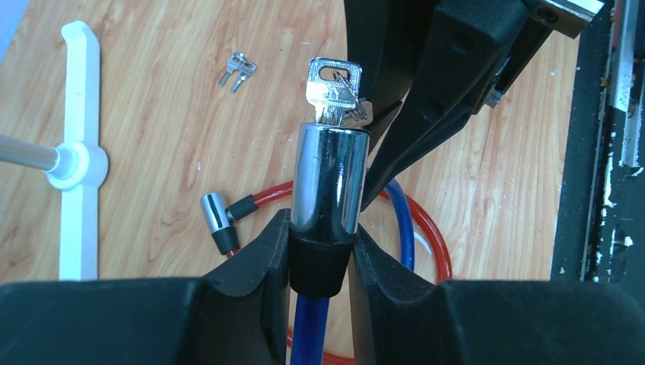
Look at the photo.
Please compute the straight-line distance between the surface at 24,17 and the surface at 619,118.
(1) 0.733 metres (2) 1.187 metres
(1) 0.733 metres
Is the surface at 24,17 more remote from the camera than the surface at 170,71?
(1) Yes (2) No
(1) Yes
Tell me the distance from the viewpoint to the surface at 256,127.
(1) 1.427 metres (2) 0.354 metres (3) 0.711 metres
(2) 0.354 metres
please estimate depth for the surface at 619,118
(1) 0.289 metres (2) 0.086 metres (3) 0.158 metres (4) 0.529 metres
(1) 0.289 metres
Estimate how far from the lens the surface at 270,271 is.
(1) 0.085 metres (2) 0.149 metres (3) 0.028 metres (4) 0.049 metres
(1) 0.085 metres
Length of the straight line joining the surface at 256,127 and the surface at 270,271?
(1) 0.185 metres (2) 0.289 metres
(2) 0.289 metres
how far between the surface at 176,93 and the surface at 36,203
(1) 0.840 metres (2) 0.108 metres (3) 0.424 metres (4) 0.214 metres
(4) 0.214 metres
